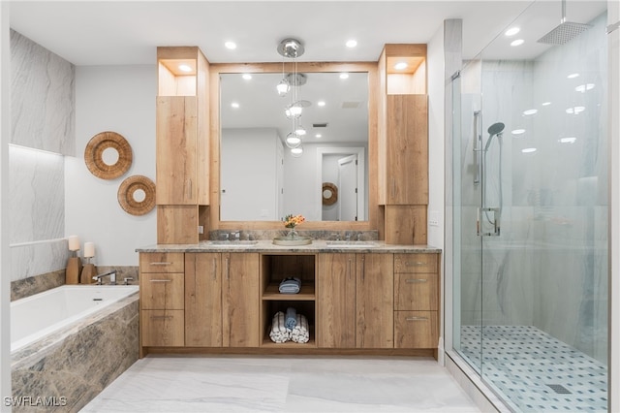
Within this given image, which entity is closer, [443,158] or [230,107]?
[443,158]

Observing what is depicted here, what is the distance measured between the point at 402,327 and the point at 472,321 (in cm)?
53

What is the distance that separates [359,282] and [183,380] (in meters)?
1.47

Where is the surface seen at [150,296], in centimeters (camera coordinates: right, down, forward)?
(-128, 72, 271)

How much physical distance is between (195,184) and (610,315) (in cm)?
284

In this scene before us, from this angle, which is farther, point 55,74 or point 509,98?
point 55,74

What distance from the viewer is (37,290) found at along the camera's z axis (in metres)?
2.89

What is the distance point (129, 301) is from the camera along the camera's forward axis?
2.64m

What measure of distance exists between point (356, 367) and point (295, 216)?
141 cm

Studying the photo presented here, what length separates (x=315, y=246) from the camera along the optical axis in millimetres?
2797

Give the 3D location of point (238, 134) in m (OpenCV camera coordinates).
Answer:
(-0.70, -0.71, 3.33)

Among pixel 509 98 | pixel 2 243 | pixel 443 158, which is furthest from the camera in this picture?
pixel 443 158

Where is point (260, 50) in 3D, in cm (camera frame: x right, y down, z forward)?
(-44, -139, 300)

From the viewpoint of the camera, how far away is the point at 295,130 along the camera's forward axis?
3293 millimetres

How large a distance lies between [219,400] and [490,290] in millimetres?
1884

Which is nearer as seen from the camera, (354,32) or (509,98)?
(509,98)

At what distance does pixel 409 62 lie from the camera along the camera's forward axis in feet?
10.0

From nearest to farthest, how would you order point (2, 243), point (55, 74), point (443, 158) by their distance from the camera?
point (2, 243)
point (443, 158)
point (55, 74)

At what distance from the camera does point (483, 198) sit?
222cm

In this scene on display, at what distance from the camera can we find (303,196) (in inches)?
131

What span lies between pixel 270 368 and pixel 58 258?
2.27 meters

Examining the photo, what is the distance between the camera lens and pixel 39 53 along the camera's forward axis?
2.91 m

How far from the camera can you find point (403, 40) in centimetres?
286
